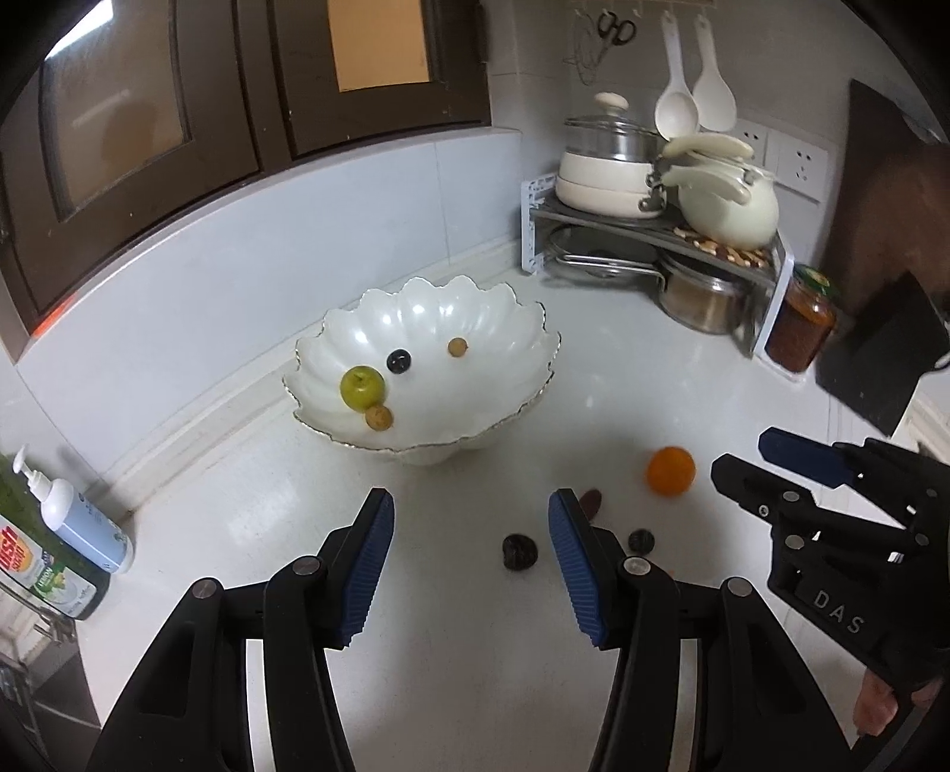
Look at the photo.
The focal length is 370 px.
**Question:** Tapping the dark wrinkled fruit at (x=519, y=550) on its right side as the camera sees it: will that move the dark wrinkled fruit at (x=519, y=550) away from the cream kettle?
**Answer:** Yes.

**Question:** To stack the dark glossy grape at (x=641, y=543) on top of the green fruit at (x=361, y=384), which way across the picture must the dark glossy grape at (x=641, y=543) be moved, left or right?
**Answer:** Left.

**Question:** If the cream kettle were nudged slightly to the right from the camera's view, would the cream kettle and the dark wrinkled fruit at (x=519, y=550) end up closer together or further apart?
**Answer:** Further apart.

